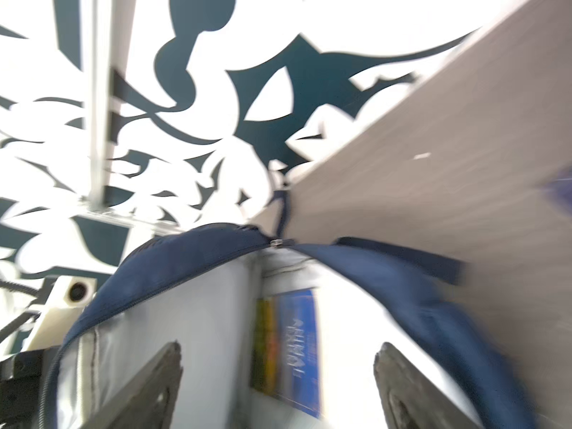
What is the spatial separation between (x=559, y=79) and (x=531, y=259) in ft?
0.55

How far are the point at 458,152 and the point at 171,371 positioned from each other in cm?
35.2

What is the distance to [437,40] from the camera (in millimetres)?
349

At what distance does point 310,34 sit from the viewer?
1.145 ft

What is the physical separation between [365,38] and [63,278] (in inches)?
19.08

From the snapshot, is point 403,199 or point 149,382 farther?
point 403,199

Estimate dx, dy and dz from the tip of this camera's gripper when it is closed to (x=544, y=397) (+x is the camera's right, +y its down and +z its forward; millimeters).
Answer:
(208, 84, 100)

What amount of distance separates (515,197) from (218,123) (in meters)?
0.46

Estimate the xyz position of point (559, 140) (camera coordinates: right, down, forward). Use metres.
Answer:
(0.253, -0.064, 0.228)

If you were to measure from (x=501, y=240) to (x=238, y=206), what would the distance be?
0.62m

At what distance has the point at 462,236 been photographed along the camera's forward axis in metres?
0.27

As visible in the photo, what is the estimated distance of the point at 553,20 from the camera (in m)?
0.26

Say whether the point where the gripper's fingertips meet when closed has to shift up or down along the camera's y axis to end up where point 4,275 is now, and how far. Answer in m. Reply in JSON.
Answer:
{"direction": "down", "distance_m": 0.088}

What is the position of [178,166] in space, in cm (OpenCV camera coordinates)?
(-26.8, -11.1, 59.4)

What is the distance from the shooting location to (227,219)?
0.81 metres

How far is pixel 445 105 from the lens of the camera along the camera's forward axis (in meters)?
0.33

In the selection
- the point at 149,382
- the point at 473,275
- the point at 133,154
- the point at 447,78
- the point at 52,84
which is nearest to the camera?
the point at 149,382

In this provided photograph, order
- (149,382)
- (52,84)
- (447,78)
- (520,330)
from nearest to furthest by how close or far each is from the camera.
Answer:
(149,382), (520,330), (447,78), (52,84)

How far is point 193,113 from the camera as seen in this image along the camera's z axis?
46.4 centimetres

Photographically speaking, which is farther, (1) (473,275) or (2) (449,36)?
(2) (449,36)

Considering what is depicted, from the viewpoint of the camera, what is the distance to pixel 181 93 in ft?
1.41

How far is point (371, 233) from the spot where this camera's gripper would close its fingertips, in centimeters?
30.8

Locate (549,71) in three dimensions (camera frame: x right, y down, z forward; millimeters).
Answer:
(265, -135, 249)

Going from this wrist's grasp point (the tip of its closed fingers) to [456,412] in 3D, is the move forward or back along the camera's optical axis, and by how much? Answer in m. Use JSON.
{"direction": "back", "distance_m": 0.031}

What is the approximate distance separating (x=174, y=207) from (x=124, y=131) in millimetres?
291

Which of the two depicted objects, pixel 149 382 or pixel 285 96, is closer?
pixel 149 382

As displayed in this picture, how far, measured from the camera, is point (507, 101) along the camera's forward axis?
271mm
